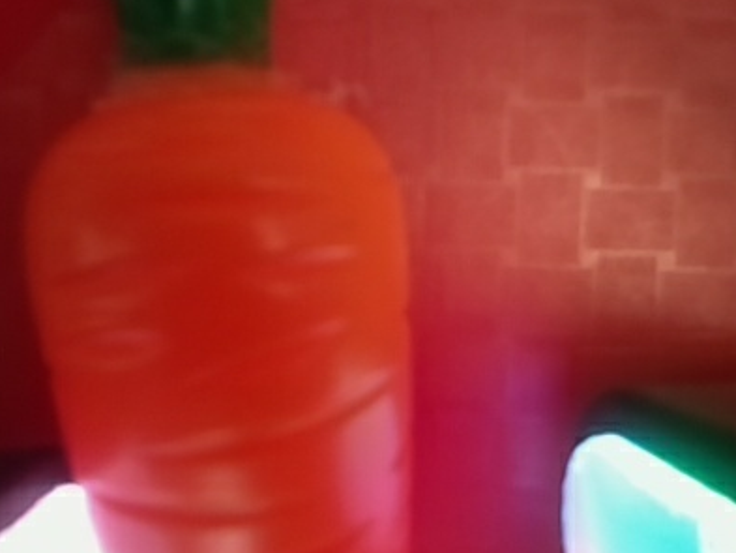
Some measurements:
### Tell me the distance from the camera to point <416, 160>. Round it. Tell me briefly.
Measured from the camera, point <416, 160> is 7 cm away.

### Compute the depth of the carrot seen at <231, 407> in camera coordinates. Round it. Use a full sentence.
The distance between the lens and the carrot seen at <231, 407> is 5 cm.

### From the camera, how far is point <64, 190>? Round it. Tell me briefly.
The camera sees point <64, 190> at a depth of 5 cm.

### For this image, determine the depth of point <446, 224>. Round it. Tell me briefly.
In camera coordinates, point <446, 224> has a depth of 7 cm.

### Along the viewing direction, how far away is point <686, 79>? Round it. Tell me briefly.
The z-distance from the camera to point <686, 79> is 7 cm.

